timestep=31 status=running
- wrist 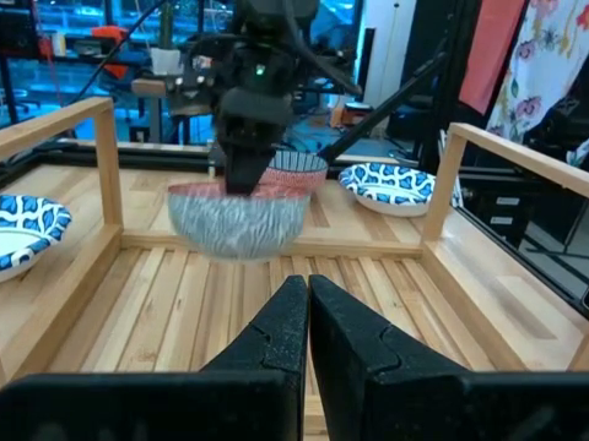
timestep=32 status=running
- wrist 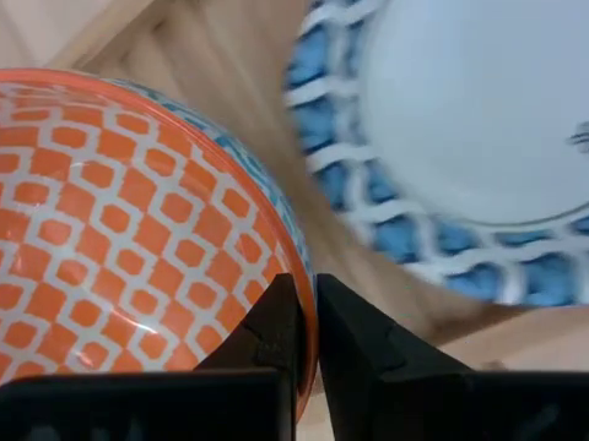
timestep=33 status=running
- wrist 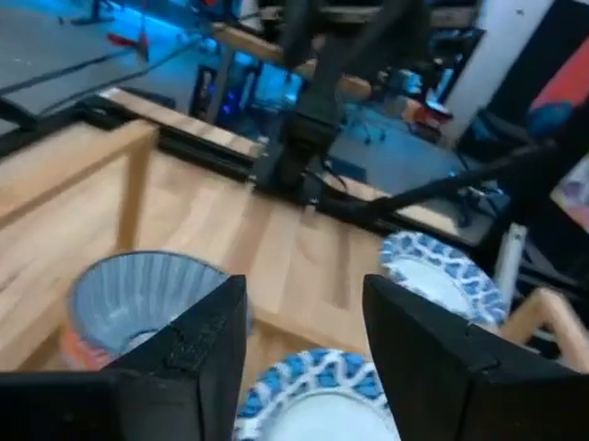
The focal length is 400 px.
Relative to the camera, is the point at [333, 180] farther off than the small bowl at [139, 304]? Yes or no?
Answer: yes
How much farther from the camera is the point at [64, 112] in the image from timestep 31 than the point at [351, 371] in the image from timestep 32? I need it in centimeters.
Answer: 24.5 centimetres
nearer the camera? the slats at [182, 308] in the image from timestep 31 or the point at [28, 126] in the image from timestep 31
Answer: the point at [28, 126] in the image from timestep 31
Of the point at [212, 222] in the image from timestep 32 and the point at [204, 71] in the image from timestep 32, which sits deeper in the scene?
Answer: the point at [204, 71] in the image from timestep 32
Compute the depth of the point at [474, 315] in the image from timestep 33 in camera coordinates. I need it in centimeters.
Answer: approximately 56.8 centimetres
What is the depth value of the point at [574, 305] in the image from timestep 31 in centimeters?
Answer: approximately 43.2 centimetres
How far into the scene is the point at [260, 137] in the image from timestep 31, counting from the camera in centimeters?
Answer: approximately 32.5 centimetres
